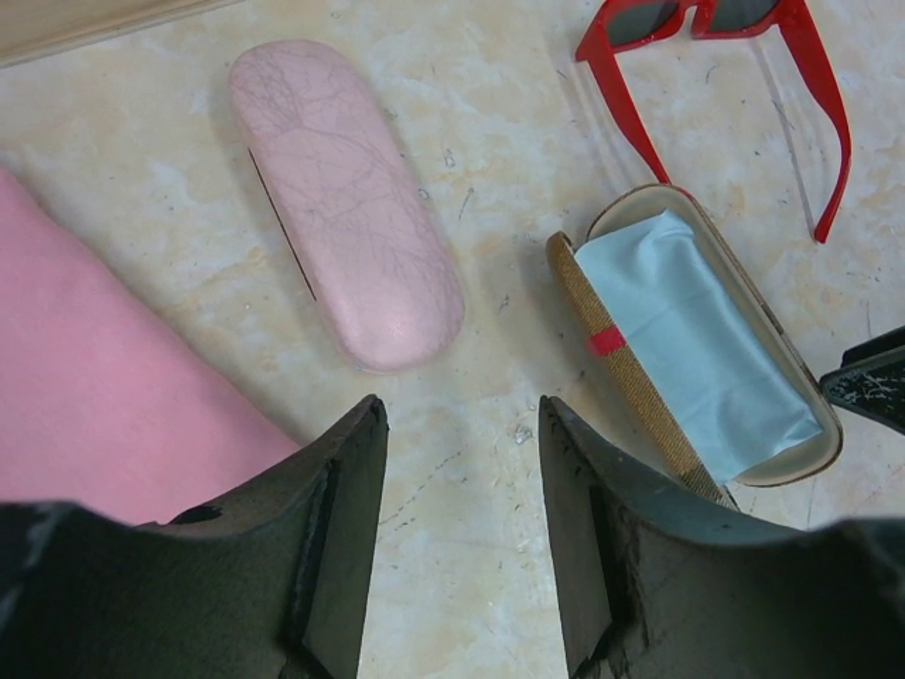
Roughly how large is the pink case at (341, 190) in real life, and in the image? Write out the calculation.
Physical span ≈ 15.5 cm
Edges: (275, 43), (420, 362)
Apparent span = √((420 - 275)² + (362 - 43)²) = 350 px
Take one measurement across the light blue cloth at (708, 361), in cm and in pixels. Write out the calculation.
Physical span ≈ 13.0 cm
Edges: (624, 227), (770, 458)
Apparent span = √((770 - 624)² + (458 - 227)²) = 273 px
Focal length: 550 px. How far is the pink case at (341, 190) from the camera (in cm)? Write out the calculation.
Distance = focal length × physical span / apparent span = 550 × 15.5 / 350 = 24.4 cm
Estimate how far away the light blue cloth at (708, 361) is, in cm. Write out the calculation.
Distance = focal length × physical span / apparent span = 550 × 13.0 / 273 = 26.2 cm
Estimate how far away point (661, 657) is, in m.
0.065
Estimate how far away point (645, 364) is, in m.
0.272
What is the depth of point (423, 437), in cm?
25.6
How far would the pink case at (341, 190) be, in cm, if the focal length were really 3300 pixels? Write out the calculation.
Distance = focal length × physical span / apparent span = 3300 × 15.5 / 350 = 146.1 cm
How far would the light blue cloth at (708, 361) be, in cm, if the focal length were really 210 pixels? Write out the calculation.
Distance = focal length × physical span / apparent span = 210 × 13.0 / 273 = 10.0 cm
